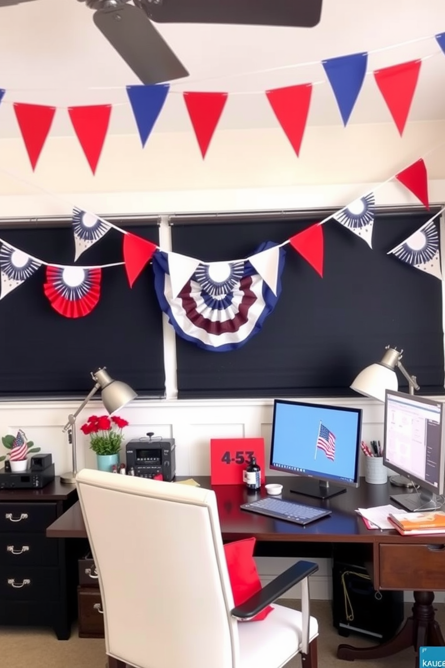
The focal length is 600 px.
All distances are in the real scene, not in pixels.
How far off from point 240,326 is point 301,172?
0.84 m

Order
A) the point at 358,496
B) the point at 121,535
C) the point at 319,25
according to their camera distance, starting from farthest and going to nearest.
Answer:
the point at 358,496, the point at 319,25, the point at 121,535

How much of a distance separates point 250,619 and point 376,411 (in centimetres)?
140

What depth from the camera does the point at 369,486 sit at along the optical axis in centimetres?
268

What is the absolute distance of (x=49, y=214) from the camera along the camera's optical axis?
3078 millimetres

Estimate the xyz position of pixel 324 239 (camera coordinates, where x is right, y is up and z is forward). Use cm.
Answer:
(51, 47, 302)

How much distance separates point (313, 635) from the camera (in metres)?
1.93

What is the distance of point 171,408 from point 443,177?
1795mm

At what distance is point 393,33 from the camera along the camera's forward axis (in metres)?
2.13

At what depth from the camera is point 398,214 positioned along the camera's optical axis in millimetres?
2979

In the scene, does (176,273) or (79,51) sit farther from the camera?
(176,273)

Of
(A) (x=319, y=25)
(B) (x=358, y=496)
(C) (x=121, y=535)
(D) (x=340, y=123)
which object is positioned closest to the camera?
(C) (x=121, y=535)

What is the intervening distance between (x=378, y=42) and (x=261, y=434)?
1.83 m

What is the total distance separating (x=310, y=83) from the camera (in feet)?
8.11

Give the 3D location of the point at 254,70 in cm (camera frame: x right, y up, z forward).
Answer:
(13, 106, 242)

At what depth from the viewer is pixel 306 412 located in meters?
2.66

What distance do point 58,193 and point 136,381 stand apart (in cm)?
105

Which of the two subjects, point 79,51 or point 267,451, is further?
point 267,451

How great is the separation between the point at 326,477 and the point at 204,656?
3.48 ft

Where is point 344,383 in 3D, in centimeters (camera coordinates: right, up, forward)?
(62, -25, 303)

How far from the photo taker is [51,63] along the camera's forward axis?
7.56 feet

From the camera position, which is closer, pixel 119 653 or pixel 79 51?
pixel 119 653

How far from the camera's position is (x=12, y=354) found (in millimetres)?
3156
